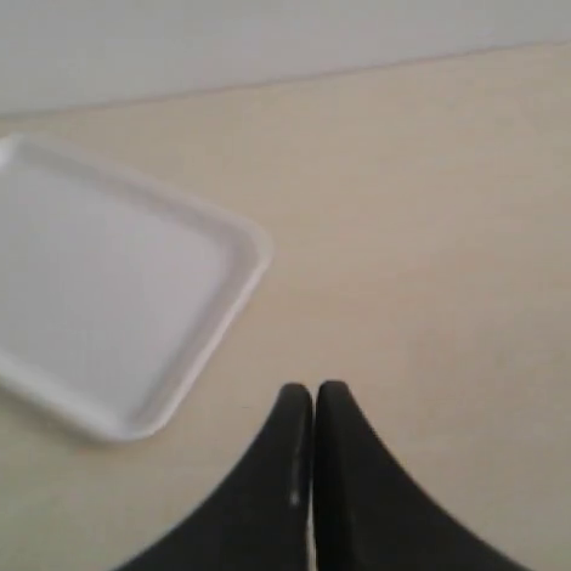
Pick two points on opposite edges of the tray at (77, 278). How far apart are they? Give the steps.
Physical span ≈ 18.8 cm
Edge pixels: (11, 391), (130, 175)
Span in the image = √((130 - 11)² + (391 - 175)²) = 247 px
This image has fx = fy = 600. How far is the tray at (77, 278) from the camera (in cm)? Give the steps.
Distance = focal length · physical span / span in the image = 600 · 18.8 / 247 = 45.7 cm
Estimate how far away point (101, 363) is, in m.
0.417
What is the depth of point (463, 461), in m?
0.384
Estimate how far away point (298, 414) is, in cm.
10.0
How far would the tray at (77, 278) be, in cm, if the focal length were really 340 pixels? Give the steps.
Distance = focal length · physical span / span in the image = 340 · 18.8 / 247 = 25.9 cm
